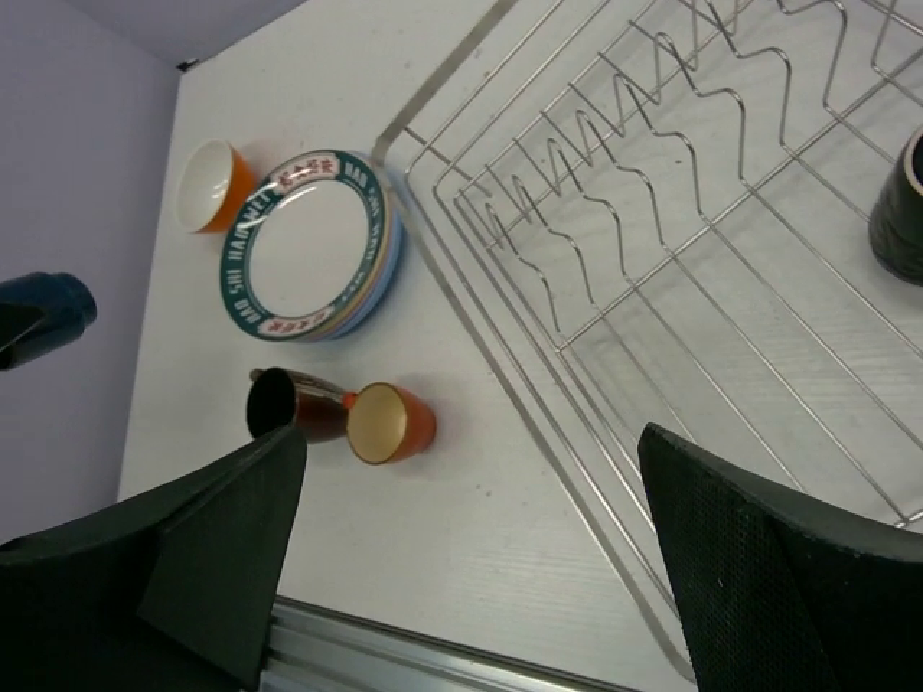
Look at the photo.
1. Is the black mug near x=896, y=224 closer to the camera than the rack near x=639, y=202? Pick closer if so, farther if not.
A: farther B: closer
B
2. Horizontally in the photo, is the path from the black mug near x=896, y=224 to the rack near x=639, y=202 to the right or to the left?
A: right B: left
B
